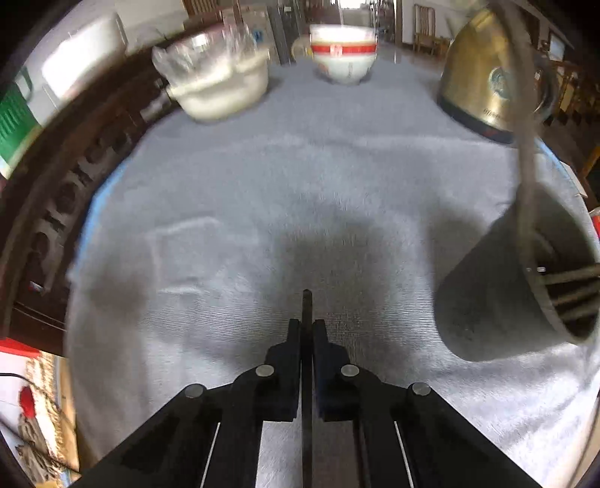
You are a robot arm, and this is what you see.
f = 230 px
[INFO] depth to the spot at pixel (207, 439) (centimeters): 5.4
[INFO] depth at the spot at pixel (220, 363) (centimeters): 14.0
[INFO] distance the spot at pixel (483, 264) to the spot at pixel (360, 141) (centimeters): 19.4
